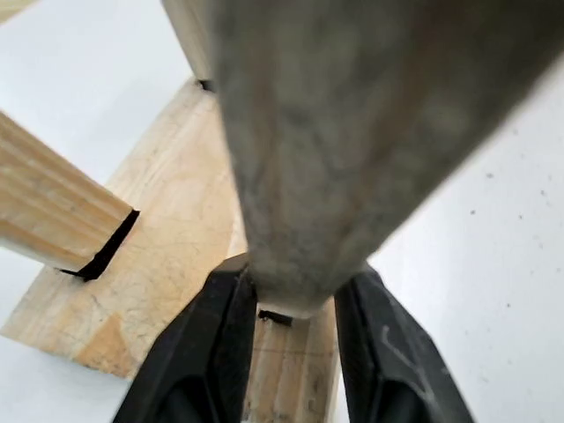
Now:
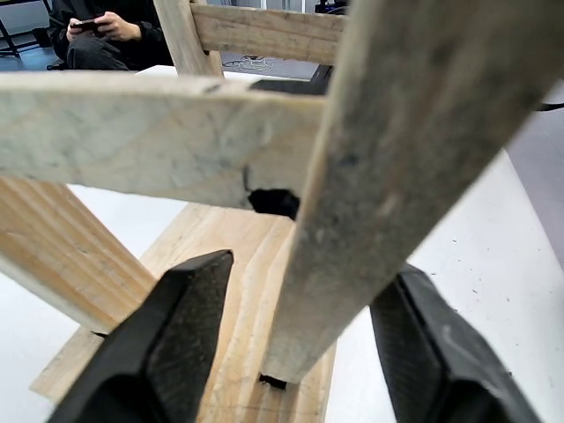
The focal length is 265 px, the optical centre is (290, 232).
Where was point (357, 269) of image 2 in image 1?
moved
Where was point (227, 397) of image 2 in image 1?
hidden
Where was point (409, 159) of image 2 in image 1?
moved
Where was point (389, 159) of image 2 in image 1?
moved
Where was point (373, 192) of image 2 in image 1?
moved
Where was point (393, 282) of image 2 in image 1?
on the gripper
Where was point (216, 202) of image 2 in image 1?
moved
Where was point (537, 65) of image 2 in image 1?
on the gripper
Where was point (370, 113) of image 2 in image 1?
moved
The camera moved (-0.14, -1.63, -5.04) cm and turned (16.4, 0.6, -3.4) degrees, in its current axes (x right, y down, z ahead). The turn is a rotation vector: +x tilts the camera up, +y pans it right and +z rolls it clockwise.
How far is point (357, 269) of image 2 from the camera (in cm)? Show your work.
Same point in image 1: it moved, so can't triangulate
Depth by eye: about 5.7 cm
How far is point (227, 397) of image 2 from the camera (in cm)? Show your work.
Same point in image 1: hidden, so can't triangulate
Depth by eye: about 13.5 cm
